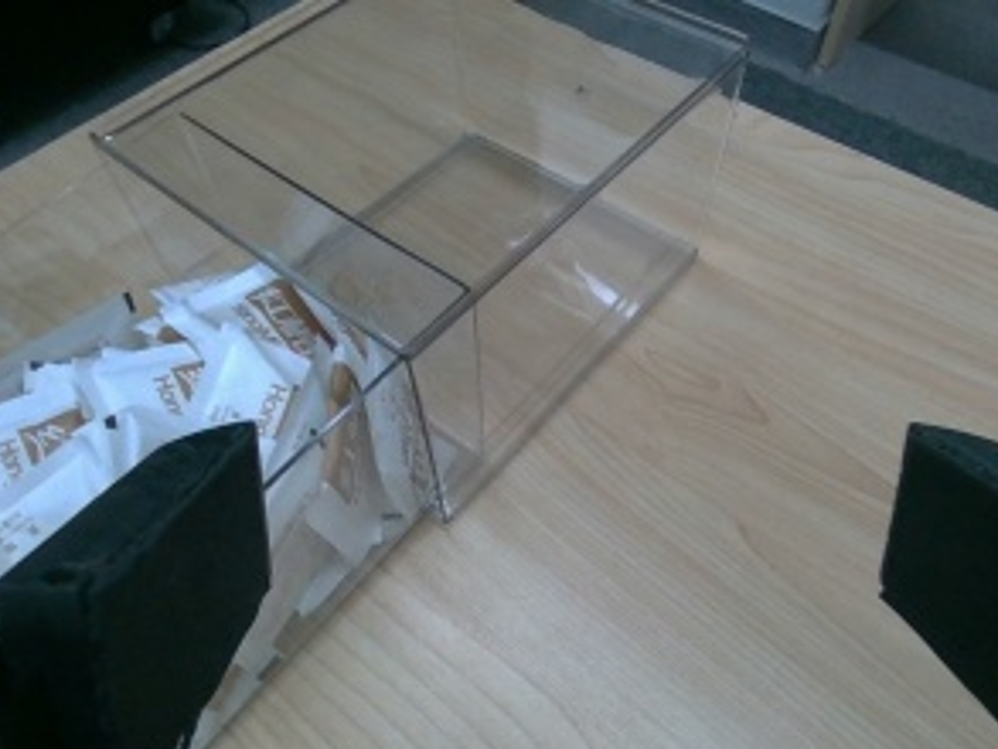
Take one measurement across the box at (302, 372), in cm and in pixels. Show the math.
Actual span: about 17.6 cm
Edges: (115, 127), (415, 519)
Span in the image = sqrt((415 - 115)^2 + (519 - 127)^2) = 494 px
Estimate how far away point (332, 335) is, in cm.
28.7
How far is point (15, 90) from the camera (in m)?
1.285
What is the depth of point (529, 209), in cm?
38.6
